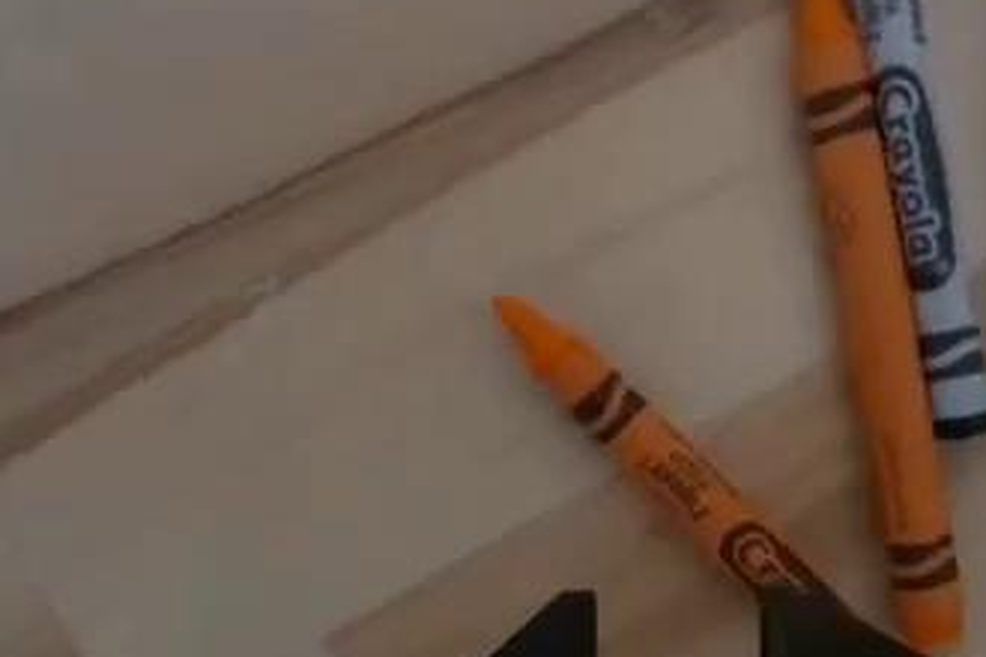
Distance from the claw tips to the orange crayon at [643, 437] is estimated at 3.2 centimeters.
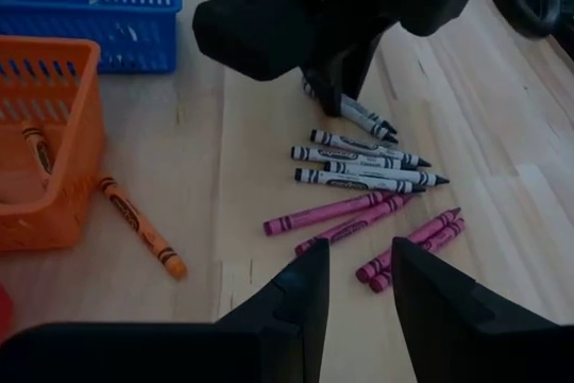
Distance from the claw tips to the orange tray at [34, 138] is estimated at 21.5 centimeters.
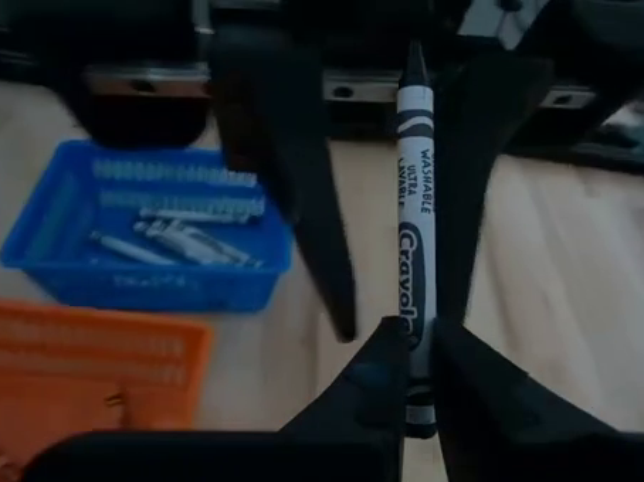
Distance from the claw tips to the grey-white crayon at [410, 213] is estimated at 2.9 centimeters.
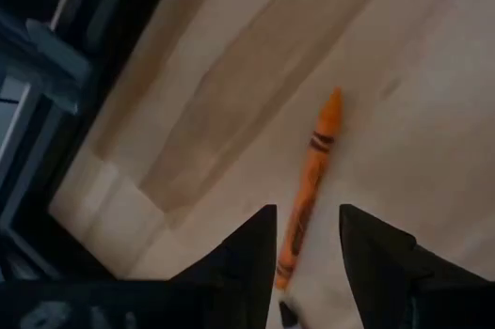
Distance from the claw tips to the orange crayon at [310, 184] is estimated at 1.9 centimeters.
